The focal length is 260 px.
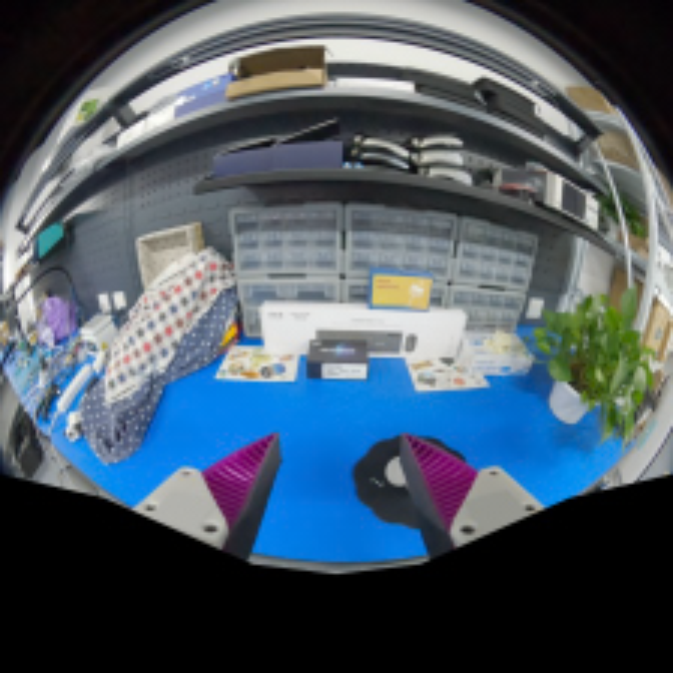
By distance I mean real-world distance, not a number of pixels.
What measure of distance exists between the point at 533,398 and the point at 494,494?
672 mm

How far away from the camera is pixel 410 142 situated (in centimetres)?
46.9

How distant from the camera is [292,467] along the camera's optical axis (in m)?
0.418

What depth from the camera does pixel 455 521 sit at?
65 mm

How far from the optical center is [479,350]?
0.623 metres

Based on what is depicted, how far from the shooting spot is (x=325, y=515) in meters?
0.339

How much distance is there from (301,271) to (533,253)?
0.687 metres

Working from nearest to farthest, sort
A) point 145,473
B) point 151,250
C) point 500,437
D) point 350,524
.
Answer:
point 350,524, point 145,473, point 500,437, point 151,250

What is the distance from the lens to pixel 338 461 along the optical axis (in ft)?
1.422

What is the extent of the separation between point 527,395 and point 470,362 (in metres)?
0.200

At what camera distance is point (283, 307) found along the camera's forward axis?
25.69 inches

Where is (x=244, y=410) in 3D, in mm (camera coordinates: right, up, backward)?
(-201, -162, -533)

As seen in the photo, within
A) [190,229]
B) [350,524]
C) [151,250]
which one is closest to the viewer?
[350,524]

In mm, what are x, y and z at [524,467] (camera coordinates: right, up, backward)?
(377, -266, -373)

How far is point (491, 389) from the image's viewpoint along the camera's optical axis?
0.589m

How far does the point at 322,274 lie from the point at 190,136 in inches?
27.41

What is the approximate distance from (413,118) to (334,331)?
692 millimetres

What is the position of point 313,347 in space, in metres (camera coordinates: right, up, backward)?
(-0.058, -0.028, -0.655)

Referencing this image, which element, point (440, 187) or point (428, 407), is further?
point (428, 407)

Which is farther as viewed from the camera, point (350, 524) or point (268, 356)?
point (268, 356)

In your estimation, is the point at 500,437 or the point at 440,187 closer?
the point at 440,187

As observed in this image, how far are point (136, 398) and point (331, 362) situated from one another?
1.625 ft

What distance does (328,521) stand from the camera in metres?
0.329
